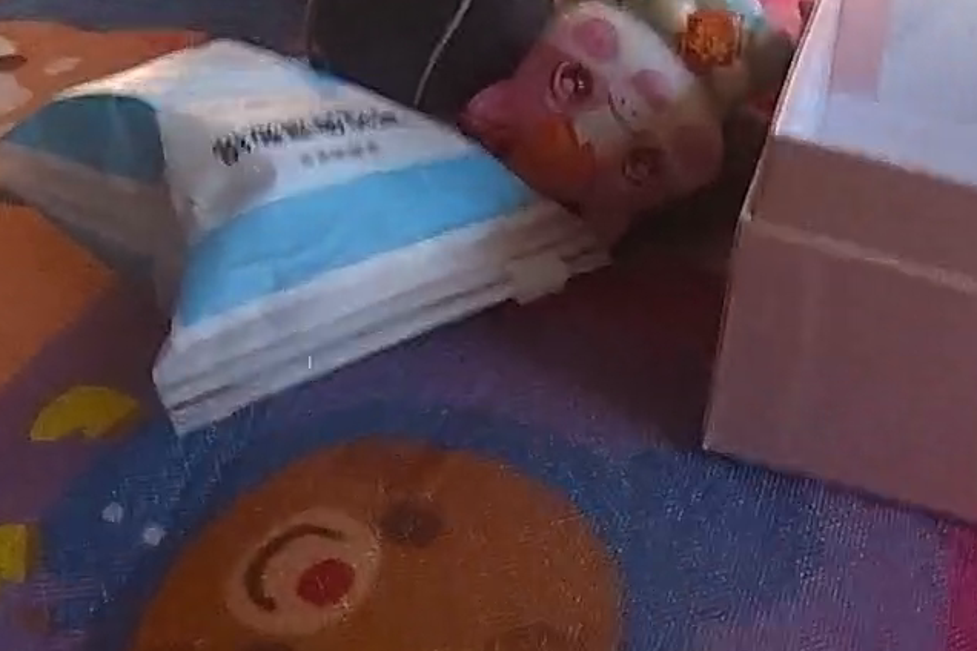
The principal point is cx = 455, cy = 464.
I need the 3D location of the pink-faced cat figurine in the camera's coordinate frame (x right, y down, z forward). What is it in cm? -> (3.1, -6.5, 23.0)
